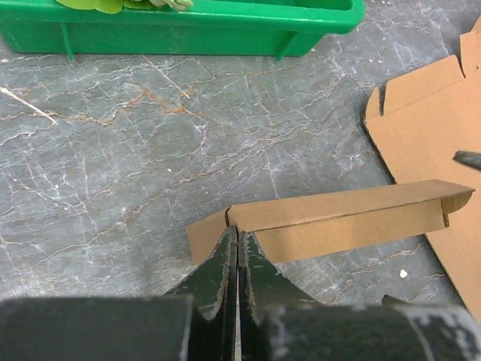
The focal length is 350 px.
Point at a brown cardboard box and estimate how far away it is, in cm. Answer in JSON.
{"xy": [310, 225], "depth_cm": 16.4}
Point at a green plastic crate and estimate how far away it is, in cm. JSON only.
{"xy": [282, 23], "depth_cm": 22.2}
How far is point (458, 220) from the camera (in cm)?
30.7
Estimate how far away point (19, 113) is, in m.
0.21
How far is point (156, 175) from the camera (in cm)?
23.1
